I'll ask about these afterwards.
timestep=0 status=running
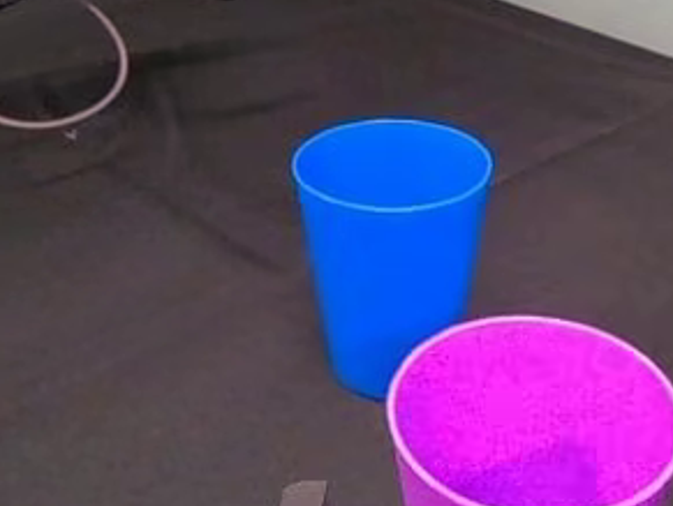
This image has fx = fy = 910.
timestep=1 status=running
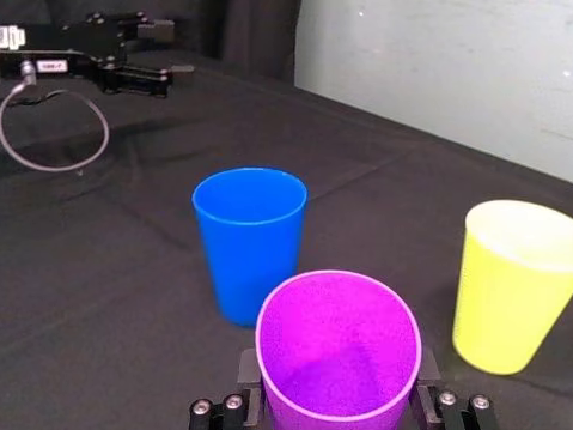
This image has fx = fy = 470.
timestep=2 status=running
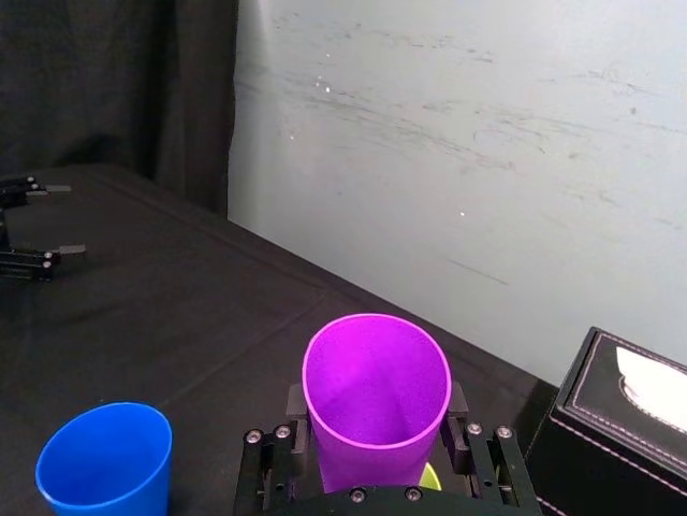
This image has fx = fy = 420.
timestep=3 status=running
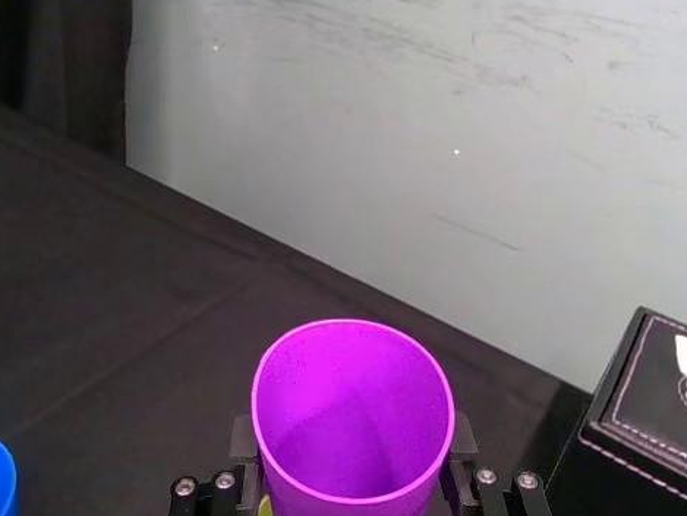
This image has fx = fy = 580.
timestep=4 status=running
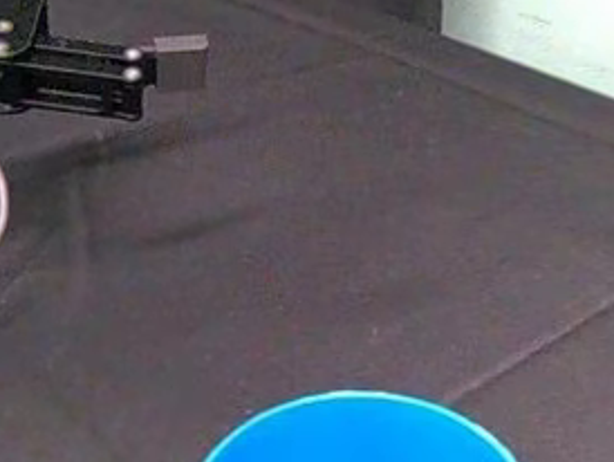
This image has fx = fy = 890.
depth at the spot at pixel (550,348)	320 mm
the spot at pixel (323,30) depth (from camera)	618 mm
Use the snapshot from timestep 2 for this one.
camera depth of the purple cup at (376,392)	198 mm
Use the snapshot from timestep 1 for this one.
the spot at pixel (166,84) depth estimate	398 mm
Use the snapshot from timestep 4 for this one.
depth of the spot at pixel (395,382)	307 mm
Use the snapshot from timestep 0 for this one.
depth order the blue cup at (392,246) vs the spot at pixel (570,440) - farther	the blue cup at (392,246)
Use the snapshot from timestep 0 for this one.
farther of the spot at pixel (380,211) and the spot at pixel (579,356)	the spot at pixel (380,211)
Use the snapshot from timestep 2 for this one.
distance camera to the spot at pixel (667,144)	511 mm
